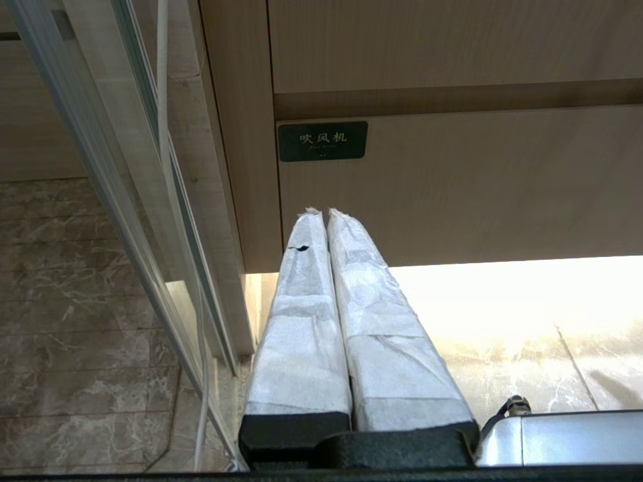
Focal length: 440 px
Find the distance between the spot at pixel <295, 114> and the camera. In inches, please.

Approx. 18.4 in.

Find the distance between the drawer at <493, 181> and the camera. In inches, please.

Approx. 22.3 in.

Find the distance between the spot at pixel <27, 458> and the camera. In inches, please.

Approx. 24.6 in.

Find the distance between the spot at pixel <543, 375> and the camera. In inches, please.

Approx. 31.1 in.

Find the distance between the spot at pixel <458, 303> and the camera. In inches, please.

Approx. 34.8 in.

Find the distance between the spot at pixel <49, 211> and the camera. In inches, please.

Approx. 39.2 in.

